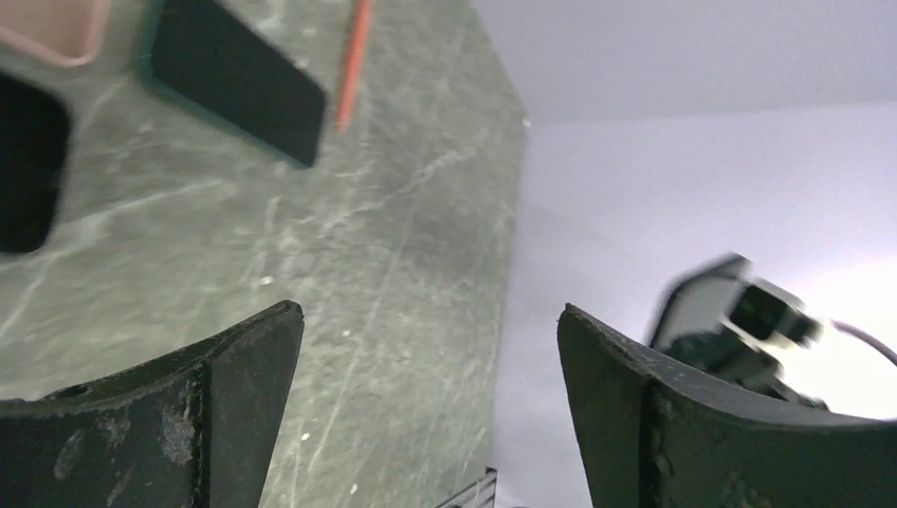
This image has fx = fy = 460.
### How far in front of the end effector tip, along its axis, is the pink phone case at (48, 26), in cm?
13.0 cm

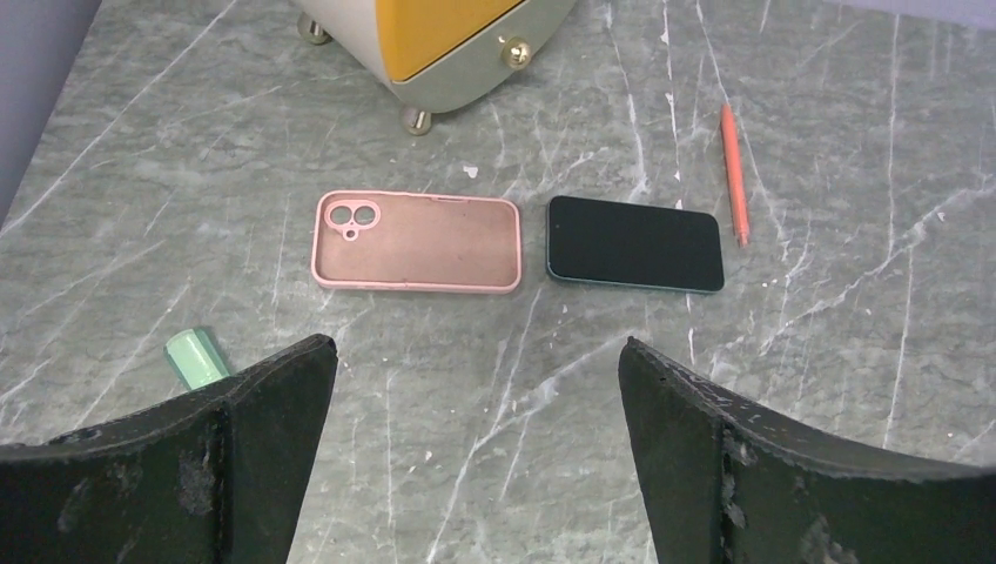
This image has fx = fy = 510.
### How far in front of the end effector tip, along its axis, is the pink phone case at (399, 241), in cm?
18.6 cm

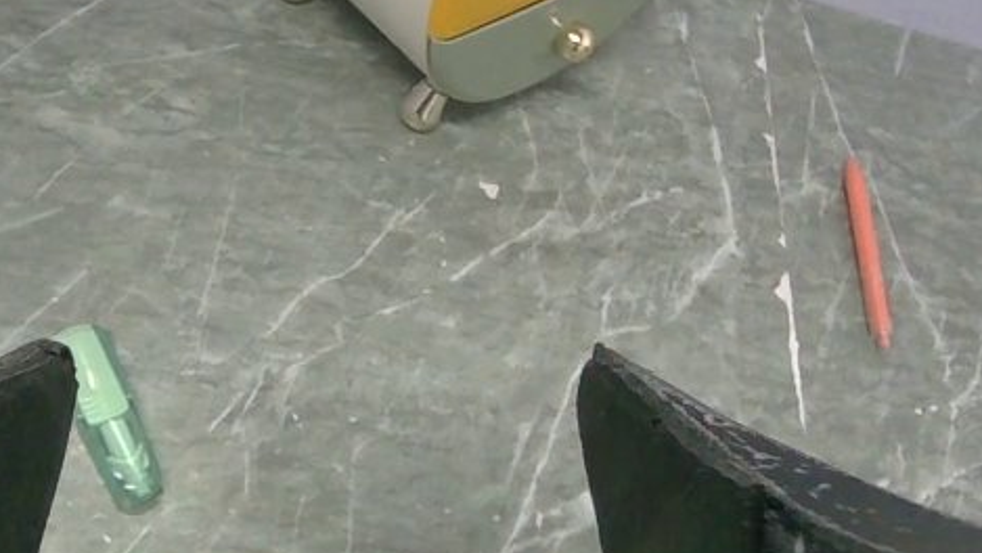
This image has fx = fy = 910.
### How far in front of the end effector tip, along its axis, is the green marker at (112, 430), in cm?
10.4 cm

